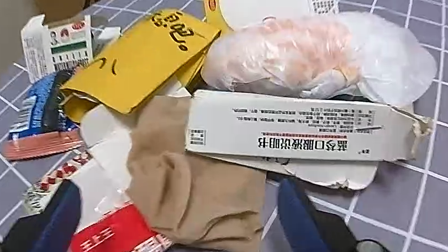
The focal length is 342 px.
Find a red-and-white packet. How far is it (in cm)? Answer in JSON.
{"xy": [117, 251], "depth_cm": 13.9}
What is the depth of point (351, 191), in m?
0.15
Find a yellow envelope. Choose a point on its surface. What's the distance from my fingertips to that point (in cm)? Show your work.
Where the fingertips would meet: pixel (182, 188), depth ~ 12.9 cm
Yellow envelope: pixel (144, 63), depth ~ 18.6 cm
Forward = object depth - fingertip depth = 18.6 - 12.9 = 5.7 cm
Right of the fingertips ~ -2.0 cm
Down from the fingertips ~ -5.3 cm
Distance = sqrt(forward**2 + right**2 + down**2) = sqrt(5.7**2 + (-2.0)**2 + (-5.3)**2) = 8.0 cm
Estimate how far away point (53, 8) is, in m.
1.03
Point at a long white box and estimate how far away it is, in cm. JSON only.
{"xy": [298, 130], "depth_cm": 14.3}
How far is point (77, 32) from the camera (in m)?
0.26
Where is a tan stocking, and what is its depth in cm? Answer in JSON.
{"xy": [193, 196], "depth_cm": 15.0}
